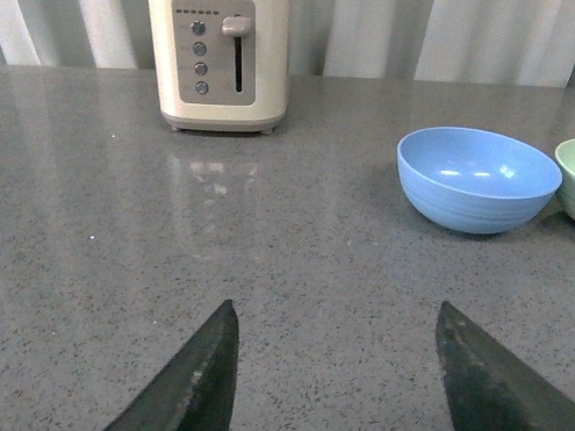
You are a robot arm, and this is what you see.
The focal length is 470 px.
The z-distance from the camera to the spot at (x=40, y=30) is 75.9 centimetres.
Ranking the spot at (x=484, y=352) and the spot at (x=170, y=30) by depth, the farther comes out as the spot at (x=170, y=30).
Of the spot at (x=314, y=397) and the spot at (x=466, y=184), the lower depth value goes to the spot at (x=314, y=397).
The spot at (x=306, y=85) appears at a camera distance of 74.5 centimetres.
